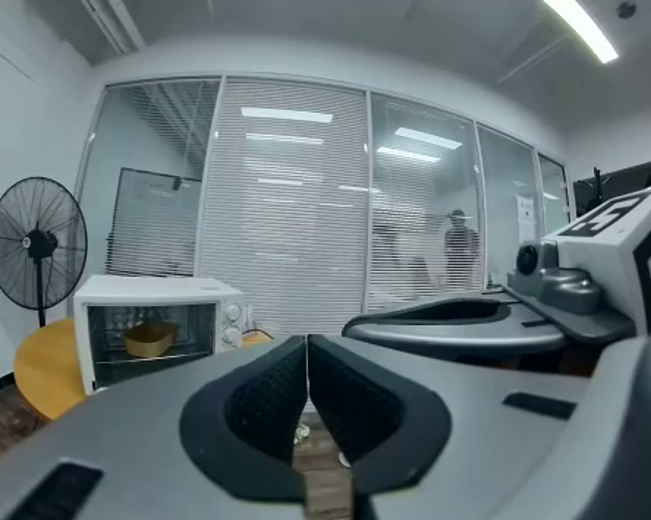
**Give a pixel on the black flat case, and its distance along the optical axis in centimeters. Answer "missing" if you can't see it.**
missing

**Is the camera more than 200 cm away from the spot at pixel x=186, y=98? Return a boolean.**
False

**Between the spot at pixel x=141, y=369 and the spot at pixel x=461, y=153, how much farther out is the latter in centimeters?**
115.3 cm

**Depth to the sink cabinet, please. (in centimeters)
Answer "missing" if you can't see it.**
missing

**Is a microwave in the frame? Return a boolean.**
True

